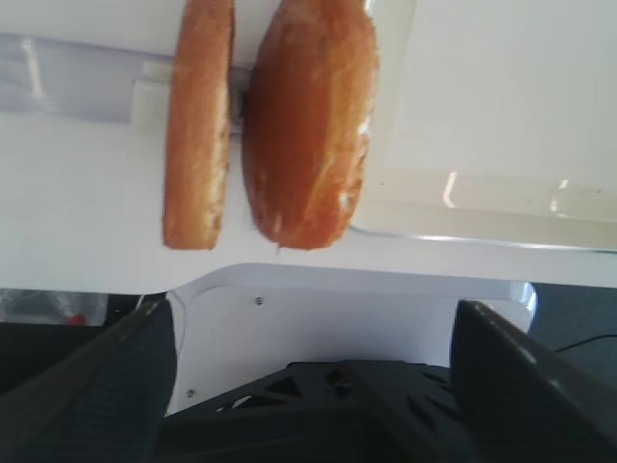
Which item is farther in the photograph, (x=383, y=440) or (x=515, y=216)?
(x=383, y=440)

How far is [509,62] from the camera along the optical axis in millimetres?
246

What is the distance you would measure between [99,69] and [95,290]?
0.119m

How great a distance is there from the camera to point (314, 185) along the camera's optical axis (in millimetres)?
153

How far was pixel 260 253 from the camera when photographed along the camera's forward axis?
26.8 centimetres

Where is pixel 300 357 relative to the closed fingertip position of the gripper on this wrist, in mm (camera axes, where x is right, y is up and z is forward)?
(-12, -150, 454)

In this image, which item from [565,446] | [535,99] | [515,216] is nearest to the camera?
[565,446]

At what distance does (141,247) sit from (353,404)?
29.4 centimetres

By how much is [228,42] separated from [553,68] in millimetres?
190

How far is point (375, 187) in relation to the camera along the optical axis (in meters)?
0.262

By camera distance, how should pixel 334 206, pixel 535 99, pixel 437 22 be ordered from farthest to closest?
pixel 535 99, pixel 437 22, pixel 334 206

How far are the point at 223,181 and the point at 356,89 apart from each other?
0.162 feet

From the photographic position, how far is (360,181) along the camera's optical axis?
0.512 ft

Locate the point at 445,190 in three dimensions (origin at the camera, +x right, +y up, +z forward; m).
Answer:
(0.078, 0.012, 0.270)

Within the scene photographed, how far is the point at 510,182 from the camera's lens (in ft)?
0.901

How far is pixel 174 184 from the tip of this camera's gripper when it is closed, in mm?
58

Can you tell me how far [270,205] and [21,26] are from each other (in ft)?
0.442

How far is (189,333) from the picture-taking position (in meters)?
0.541

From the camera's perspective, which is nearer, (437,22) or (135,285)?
(437,22)

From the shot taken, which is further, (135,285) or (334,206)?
(135,285)

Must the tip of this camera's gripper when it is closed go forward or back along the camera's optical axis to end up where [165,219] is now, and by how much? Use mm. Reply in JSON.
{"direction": "forward", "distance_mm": 28}

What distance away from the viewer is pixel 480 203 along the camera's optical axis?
0.277 meters

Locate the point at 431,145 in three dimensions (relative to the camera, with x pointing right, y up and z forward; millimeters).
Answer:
(66, 36, 258)

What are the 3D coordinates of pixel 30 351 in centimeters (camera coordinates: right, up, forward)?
(-15.2, -7.7, 26.0)

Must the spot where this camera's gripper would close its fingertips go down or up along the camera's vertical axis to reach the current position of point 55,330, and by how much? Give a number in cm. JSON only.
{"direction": "down", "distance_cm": 4.0}

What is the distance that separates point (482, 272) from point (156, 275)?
0.196 metres

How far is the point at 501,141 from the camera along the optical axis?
26.3 cm
